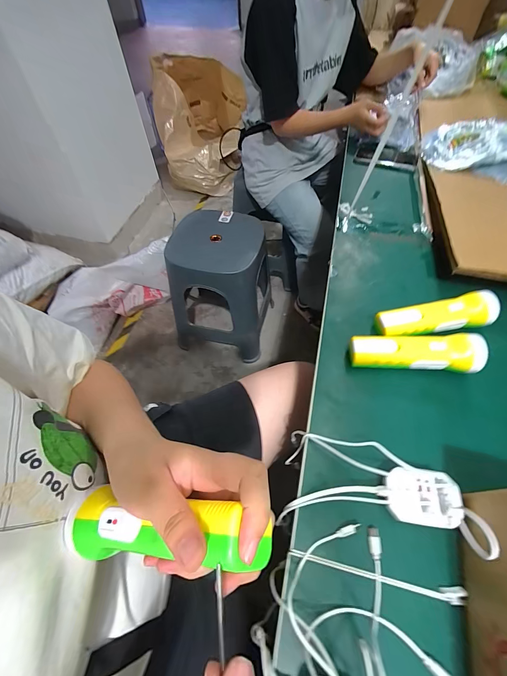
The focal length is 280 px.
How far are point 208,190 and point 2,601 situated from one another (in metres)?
2.257

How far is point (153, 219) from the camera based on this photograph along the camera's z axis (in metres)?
1.726

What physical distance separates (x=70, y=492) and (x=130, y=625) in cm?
17.4

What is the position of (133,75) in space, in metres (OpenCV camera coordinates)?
(-0.800, -1.748, 1.879)

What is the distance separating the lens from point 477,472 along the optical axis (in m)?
0.344

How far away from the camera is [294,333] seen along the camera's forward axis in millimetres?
1360

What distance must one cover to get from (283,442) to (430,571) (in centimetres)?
26.8

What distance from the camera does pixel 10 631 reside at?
175 millimetres

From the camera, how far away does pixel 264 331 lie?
4.653ft

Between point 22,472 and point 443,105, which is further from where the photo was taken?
point 443,105

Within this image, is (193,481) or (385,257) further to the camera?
(385,257)

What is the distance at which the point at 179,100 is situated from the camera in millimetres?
1884

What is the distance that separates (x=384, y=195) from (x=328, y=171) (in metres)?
0.524

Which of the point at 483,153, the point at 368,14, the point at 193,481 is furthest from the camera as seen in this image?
the point at 368,14

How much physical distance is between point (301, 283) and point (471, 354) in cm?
88.9

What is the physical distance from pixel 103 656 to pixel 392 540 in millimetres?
300

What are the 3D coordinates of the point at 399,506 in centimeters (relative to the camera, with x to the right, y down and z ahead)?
(15.5, 18.0, 30.1)

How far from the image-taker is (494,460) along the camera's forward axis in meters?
0.349

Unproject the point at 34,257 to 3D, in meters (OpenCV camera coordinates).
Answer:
(-0.997, -0.364, 1.285)

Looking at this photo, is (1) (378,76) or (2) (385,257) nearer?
(2) (385,257)

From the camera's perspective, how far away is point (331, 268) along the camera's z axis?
0.542 meters

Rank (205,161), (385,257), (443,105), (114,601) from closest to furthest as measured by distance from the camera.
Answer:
(114,601), (385,257), (443,105), (205,161)

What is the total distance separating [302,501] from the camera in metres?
0.323
